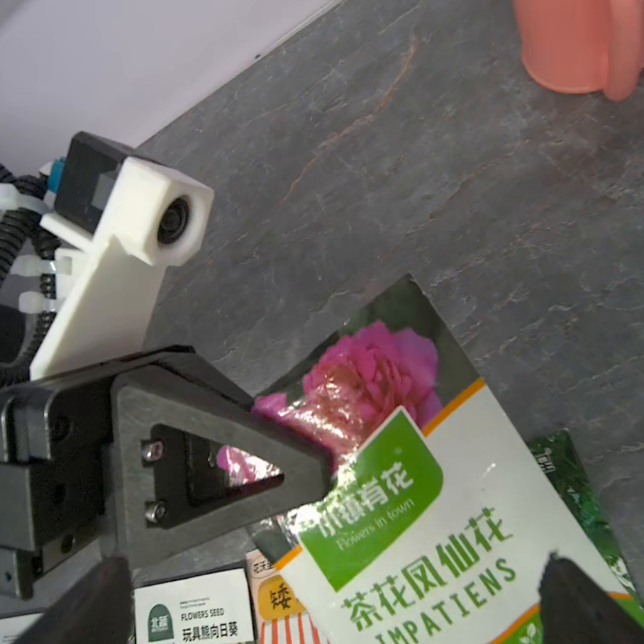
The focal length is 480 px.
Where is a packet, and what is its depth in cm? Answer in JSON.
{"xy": [414, 559], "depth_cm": 15.4}
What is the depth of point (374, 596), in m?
0.16
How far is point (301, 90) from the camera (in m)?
0.47
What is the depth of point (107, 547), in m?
0.16
